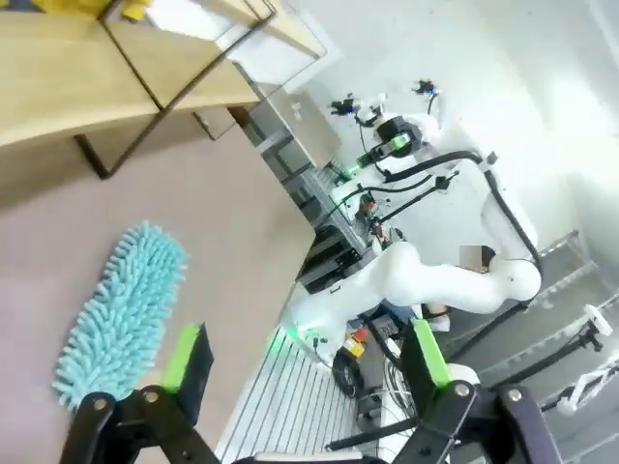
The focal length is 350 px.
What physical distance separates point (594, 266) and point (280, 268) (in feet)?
17.24

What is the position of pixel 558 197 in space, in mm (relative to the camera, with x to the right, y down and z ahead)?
(3791, -619, 4198)

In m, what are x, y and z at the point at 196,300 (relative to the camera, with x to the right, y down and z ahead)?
(-0.182, 0.105, 0.586)

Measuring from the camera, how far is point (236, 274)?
0.74 metres

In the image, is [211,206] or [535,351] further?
[535,351]

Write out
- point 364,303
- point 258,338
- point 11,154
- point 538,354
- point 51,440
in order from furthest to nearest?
1. point 538,354
2. point 364,303
3. point 258,338
4. point 11,154
5. point 51,440

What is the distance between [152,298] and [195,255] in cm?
16.4

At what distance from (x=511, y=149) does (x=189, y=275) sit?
4784mm

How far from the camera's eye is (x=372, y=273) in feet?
3.34

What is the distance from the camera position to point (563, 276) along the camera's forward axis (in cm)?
417.1

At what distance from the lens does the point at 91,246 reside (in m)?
0.44

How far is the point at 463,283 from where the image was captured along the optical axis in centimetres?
90.3

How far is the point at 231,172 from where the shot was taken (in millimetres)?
976

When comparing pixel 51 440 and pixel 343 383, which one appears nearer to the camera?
pixel 51 440

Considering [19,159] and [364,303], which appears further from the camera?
[364,303]

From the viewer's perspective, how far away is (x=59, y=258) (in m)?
0.38

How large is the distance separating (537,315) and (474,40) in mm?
3671

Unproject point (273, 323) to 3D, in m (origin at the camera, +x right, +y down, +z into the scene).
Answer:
(-0.063, 0.184, 0.756)

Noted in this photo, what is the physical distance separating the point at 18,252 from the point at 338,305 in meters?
0.86

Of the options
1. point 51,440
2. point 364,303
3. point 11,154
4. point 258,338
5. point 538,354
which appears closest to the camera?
point 51,440

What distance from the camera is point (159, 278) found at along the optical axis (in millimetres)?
531

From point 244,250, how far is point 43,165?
0.49 meters

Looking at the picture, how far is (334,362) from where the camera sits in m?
1.05
